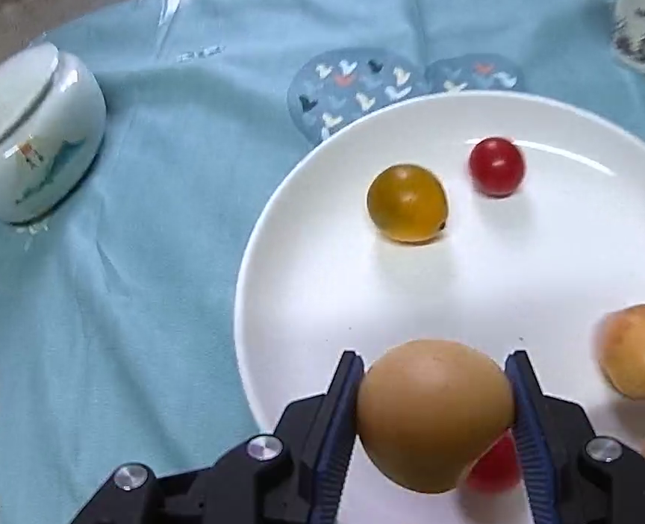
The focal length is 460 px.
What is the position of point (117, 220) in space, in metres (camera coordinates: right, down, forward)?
(-0.140, -0.026, 0.287)

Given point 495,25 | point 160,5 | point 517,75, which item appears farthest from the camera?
point 160,5

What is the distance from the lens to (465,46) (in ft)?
1.011

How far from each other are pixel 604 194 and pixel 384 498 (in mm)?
202

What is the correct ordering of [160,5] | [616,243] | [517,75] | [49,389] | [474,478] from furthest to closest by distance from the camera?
1. [160,5]
2. [517,75]
3. [49,389]
4. [616,243]
5. [474,478]

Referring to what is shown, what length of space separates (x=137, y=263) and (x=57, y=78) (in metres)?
0.152

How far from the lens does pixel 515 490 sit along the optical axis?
17.1cm

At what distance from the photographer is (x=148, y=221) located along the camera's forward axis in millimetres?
281

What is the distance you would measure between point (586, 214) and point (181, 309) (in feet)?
0.767

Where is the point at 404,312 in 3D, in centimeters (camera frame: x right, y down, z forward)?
(4.0, 2.5, 22.2)

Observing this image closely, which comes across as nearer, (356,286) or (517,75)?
(356,286)

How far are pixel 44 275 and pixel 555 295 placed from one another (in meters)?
0.323

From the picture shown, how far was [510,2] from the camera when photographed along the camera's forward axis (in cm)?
32.8

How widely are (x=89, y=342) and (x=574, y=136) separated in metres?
0.313

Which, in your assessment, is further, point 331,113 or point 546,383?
point 331,113

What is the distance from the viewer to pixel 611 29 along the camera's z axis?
30.0 centimetres

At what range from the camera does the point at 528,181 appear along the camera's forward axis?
0.242 meters

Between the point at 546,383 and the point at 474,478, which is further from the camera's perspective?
the point at 546,383

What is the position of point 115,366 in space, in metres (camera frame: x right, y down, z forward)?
(-0.120, 0.058, 0.237)

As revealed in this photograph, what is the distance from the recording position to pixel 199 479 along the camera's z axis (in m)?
0.083

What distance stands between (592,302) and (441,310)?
8.0 centimetres

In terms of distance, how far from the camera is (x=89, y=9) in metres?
0.839

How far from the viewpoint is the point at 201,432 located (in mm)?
212
